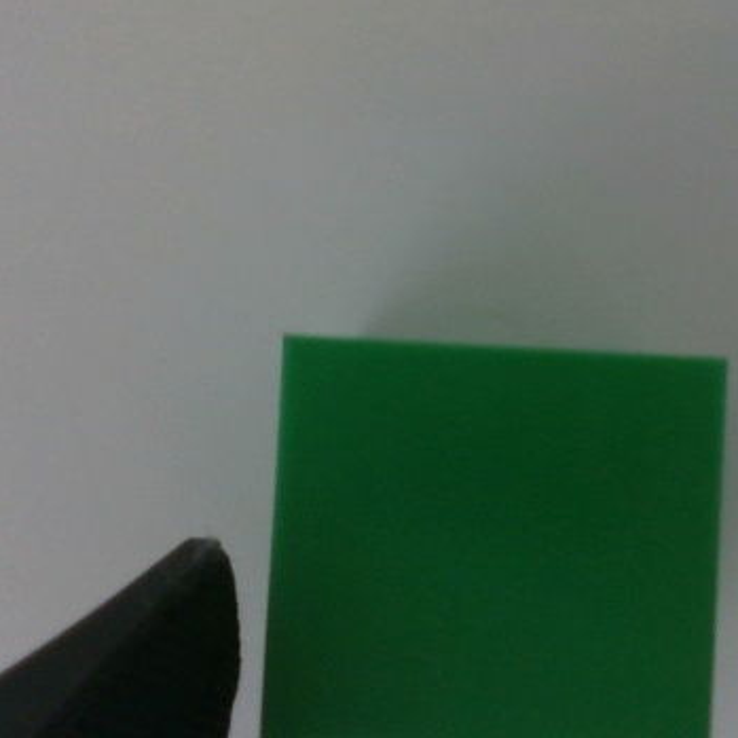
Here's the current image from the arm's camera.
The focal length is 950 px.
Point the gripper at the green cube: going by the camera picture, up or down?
up

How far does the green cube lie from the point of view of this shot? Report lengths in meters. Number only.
0.114

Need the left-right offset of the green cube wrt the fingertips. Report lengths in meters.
left: 0.004

